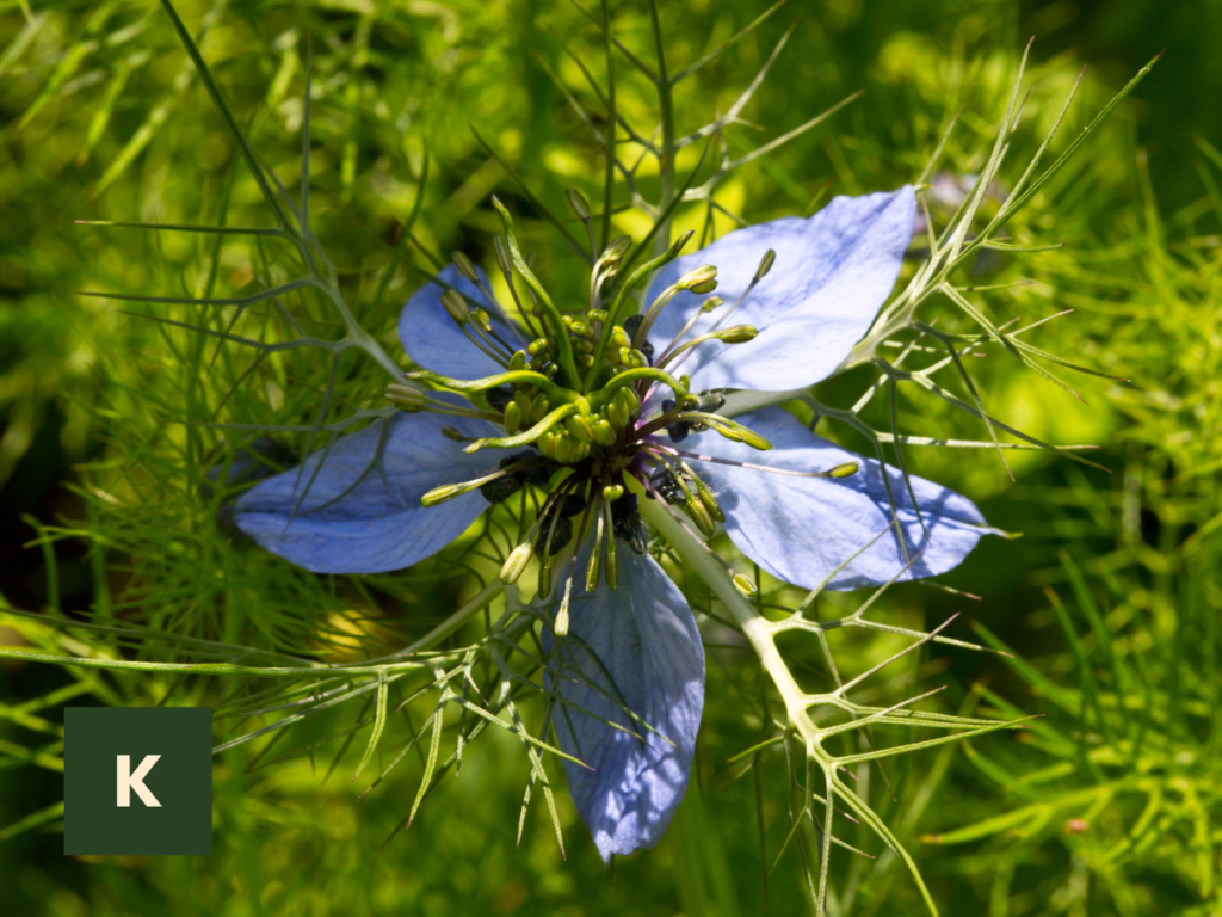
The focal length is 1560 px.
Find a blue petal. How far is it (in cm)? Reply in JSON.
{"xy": [646, 685], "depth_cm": 9.1}
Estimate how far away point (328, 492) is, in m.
0.097
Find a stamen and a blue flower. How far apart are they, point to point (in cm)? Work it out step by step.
Stamen: at (769, 468), depth ~ 9.2 cm
Blue flower: at (647, 444), depth ~ 9.4 cm
Difference across the image ~ 0.7 cm
Depth difference = 9.4 - 9.2 = 0.2 cm
Straight-line distance = sqrt(difference across the image**2 + depth difference**2) = sqrt(0.7**2 + 0.2**2) = 0.7 cm
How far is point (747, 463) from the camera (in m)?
0.094
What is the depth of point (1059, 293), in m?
0.131
